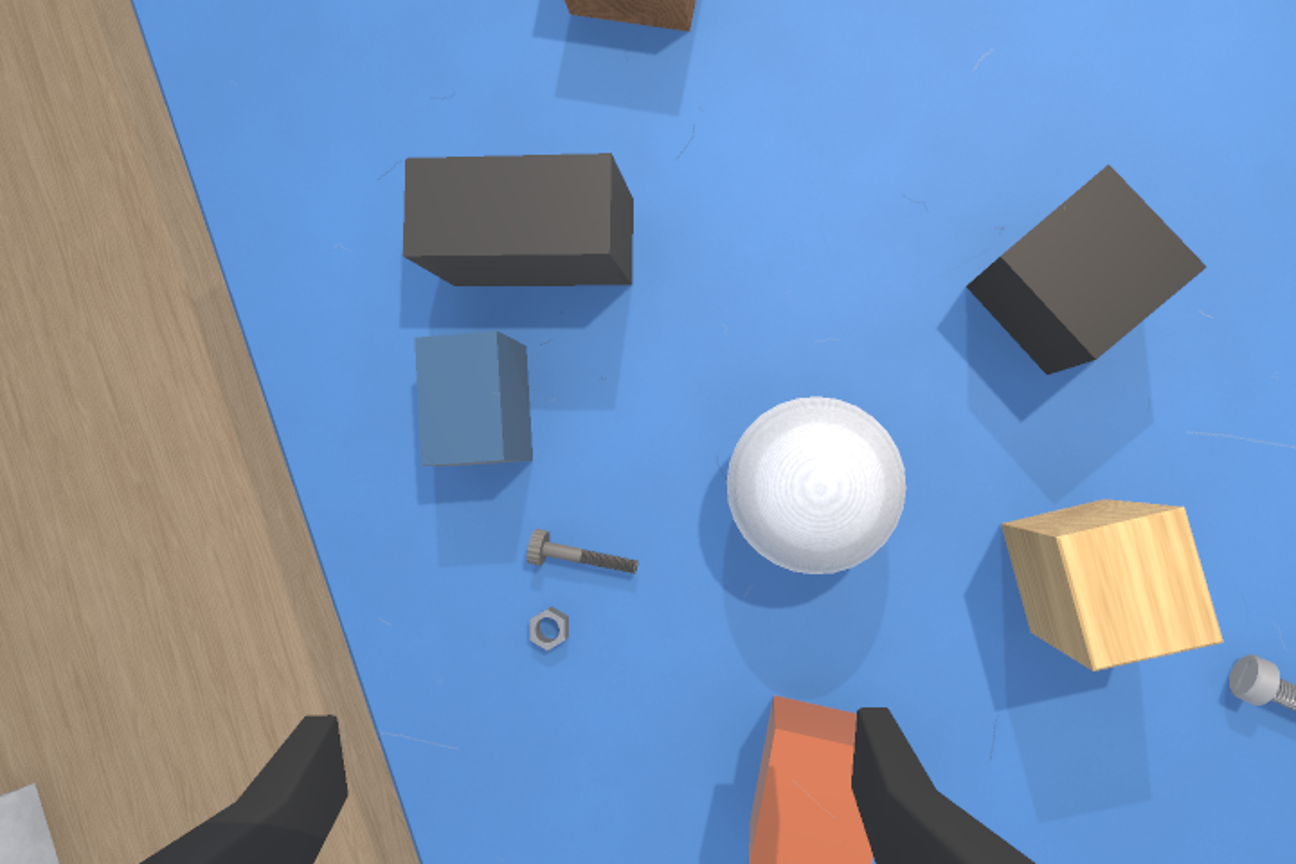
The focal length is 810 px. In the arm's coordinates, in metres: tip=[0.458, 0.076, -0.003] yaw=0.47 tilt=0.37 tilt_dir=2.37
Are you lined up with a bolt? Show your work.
Bolt: at (573, 555)
Going straight down, the gripper lands at: (663, 641)
Gap right in the picture ~ -0.024 m
Gap up in the picture ~ 0.024 m
Picture right, in the arm's axes = (cos(yaw), sin(yaw)) = (cos(0.47), sin(0.47)) = (0.892, 0.453)
Picture up, in the arm's axes = (-sin(yaw), cos(yaw)) = (-0.453, 0.892)
Move = gap right * picture right + gap up * picture up = -0.024 * (0.892, 0.453) + 0.024 * (-0.453, 0.892) = (-0.032, 0.011) m
New position = tip + move = (0.458, 0.076) + (-0.032, 0.011) = (0.426, 0.087) m
Length of the move = sqrt((-0.032)**2 + 0.011**2) = 0.034 m
Lined up (within 0.02 m)? 0.034 >= 0.02, so no
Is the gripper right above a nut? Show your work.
Nut: at (540, 636)
Going straight down, the gripper lands at: (663, 641)
Gap right in the picture ~ -0.034 m
Gap up in the picture ~ 0.002 m
Picture right, in the arm's axes = (cos(yaw), sin(yaw)) = (cos(0.47), sin(0.47)) = (0.892, 0.453)
Picture up, in the arm's axes = (-sin(yaw), cos(yaw)) = (-0.453, 0.892)
Move = gap right * picture right + gap up * picture up = -0.034 * (0.892, 0.453) + 0.002 * (-0.453, 0.892) = (-0.031, -0.014) m
New position = tip + move = (0.458, 0.076) + (-0.031, -0.014) = (0.427, 0.062) m
Length of the move = sqrt((-0.031)**2 + (-0.014)**2) = 0.034 m
Lined up (within 0.02 m)? 0.034 >= 0.02, so no
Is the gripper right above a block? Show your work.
Block: at (807, 789)
Going straight down, the gripper lands at: (663, 641)
Gap right in the picture ~ 0.036 m
Gap up in the picture ~ -0.028 m
Picture right, in the arm's axes = (cos(yaw), sin(yaw)) = (cos(0.47), sin(0.47)) = (0.892, 0.453)
Picture up, in the arm's axes = (-sin(yaw), cos(yaw)) = (-0.453, 0.892)
Move = gap right * picture right + gap up * picture up = 0.036 * (0.892, 0.453) + (-0.028) * (-0.453, 0.892) = (0.045, -0.009) m
New position = tip + move = (0.458, 0.076) + (0.045, -0.009) = (0.503, 0.067) m
Length of the move = sqrt(0.045**2 + (-0.009)**2) = 0.046 m
Lined up (within 0.02 m)? 0.046 >= 0.02, so no
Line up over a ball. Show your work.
Ball: at (816, 485)
Going straight down, the gripper lands at: (663, 641)
Gap right in the picture ~ 0.039 m
Gap up in the picture ~ 0.044 m
Picture right, in the arm's axes = (cos(yaw), sin(yaw)) = (cos(0.47), sin(0.47)) = (0.892, 0.453)
Picture up, in the arm's axes = (-sin(yaw), cos(yaw)) = (-0.453, 0.892)
Move = gap right * picture right + gap up * picture up = 0.039 * (0.892, 0.453) + 0.044 * (-0.453, 0.892) = (0.015, 0.057) m
New position = tip + move = (0.458, 0.076) + (0.015, 0.057) = (0.473, 0.133) m
Length of the move = sqrt(0.015**2 + 0.057**2) = 0.059 m
Lined up to begin with (within 0.02 m)? 0.059 >= 0.02, so no
